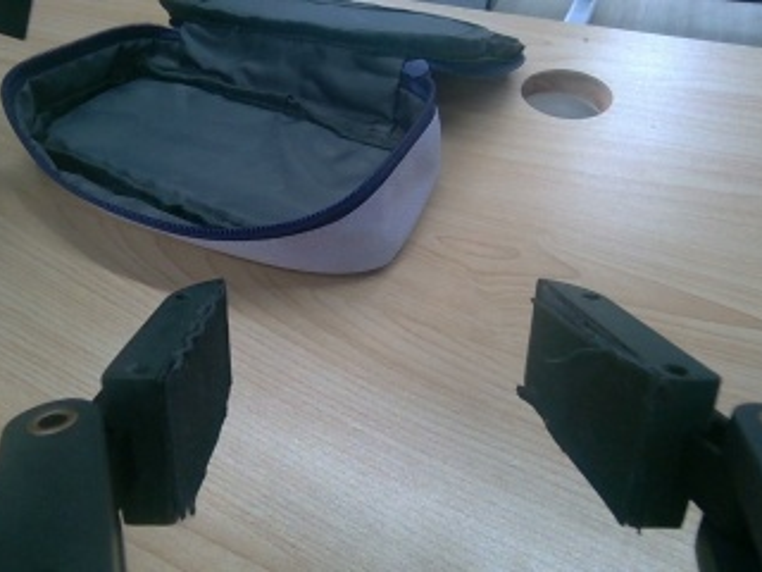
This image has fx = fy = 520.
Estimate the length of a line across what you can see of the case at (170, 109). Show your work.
Actual size: about 21.7 cm
Opposite edges: (3, 82), (440, 155)
Size in the image = sqrt((440 - 3)^2 + (155 - 82)^2) = 443 px
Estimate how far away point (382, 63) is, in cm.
26.2
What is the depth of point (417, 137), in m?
0.210
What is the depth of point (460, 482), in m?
0.170
